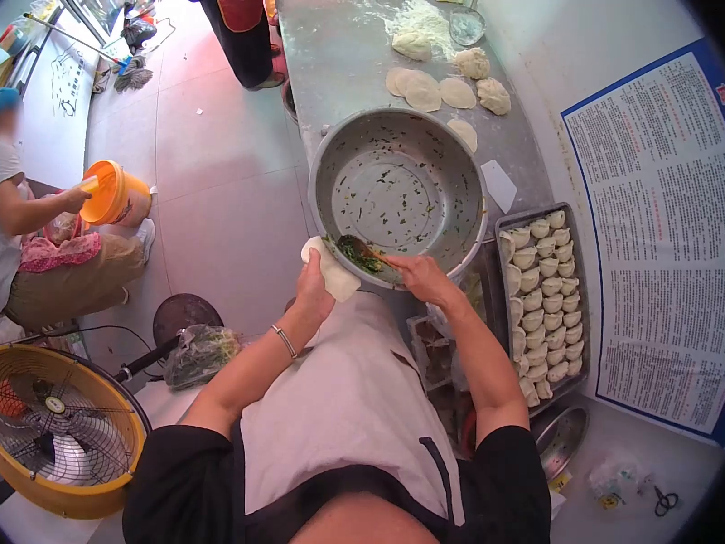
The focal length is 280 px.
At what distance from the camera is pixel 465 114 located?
0.71 meters

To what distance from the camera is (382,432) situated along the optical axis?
0.20m

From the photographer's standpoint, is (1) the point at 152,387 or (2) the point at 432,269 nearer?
(2) the point at 432,269

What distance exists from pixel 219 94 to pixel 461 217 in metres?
1.43

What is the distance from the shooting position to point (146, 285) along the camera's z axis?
1144 mm

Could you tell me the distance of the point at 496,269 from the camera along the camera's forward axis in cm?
70.0

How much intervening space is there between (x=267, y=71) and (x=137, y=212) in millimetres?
1004

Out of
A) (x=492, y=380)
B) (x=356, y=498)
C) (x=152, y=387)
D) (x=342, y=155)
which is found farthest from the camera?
(x=152, y=387)

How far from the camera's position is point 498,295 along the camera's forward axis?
2.320 feet

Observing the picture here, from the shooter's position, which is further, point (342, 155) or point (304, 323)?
point (342, 155)

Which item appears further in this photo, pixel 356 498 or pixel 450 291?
pixel 450 291

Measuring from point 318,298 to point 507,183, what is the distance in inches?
26.11

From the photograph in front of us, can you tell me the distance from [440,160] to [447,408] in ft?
4.05

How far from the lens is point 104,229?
1081 millimetres

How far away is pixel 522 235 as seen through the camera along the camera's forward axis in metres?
0.66

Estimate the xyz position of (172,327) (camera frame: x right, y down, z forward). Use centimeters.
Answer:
(-93.7, 28.5, 114.2)

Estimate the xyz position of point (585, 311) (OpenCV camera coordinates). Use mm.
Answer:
(748, 134, 711)

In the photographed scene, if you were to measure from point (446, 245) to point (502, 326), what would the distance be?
0.971 feet

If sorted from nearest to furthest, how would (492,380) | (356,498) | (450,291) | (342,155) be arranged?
1. (356,498)
2. (492,380)
3. (450,291)
4. (342,155)

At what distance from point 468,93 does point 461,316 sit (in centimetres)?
70.9

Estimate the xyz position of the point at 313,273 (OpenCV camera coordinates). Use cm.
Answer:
(-7.9, 0.3, 44.9)

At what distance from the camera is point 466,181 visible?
619 mm

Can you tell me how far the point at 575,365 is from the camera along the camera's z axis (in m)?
0.72
